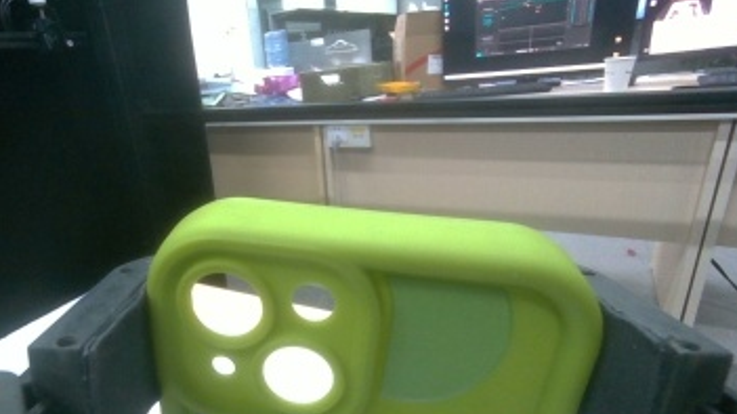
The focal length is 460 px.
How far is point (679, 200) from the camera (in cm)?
128.3
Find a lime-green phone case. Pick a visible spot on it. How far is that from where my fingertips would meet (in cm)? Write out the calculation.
Where the fingertips would meet: at (342, 284), depth ≈ 11.2 cm
Lime-green phone case: at (399, 396), depth ≈ 8.3 cm
Forward = object depth - fingertip depth = 8.3 - 11.2 = -2.9 cm
Right of the fingertips ≈ 0.8 cm
Down from the fingertips ≈ 1.8 cm
Distance = sqrt(forward^2 + right^2 + down^2) = sqrt((-2.9)^2 + 0.8^2 + 1.8^2) = 3.5 cm
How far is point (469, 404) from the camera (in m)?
0.082
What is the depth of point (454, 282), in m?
0.076
